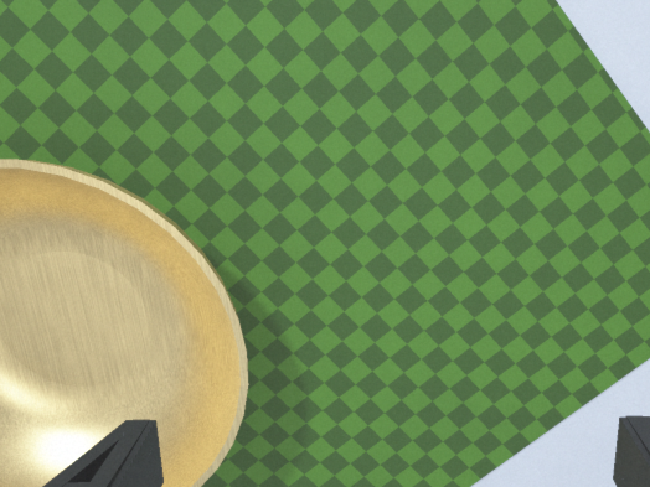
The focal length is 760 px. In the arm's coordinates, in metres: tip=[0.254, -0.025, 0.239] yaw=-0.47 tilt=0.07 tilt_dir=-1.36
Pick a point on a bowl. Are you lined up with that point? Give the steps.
Bowl: at (37, 335)
Spot straight below the gripper: (367, 201)
Gap right in the picture ≈ -0.145 m
Gap up in the picture ≈ -0.055 m
Picture right, in the arm's axes = (cos(yaw), sin(yaw)) = (cos(-0.47), sin(-0.47)) = (0.892, -0.453)
Picture up, in the arm's axes = (-sin(yaw), cos(yaw)) = (0.453, 0.892)
Move = gap right * picture right + gap up * picture up = -0.145 * (0.892, -0.453) + (-0.055) * (0.453, 0.892) = (-0.154, 0.017) m
Goal = tip + move = (0.254, -0.025) + (-0.154, 0.017) = (0.100, -0.008) m
Length of the move = sqrt((-0.154)^2 + 0.017^2) = 0.155 m
Lined up (within 0.02 m)? 0.155 >= 0.02, so no
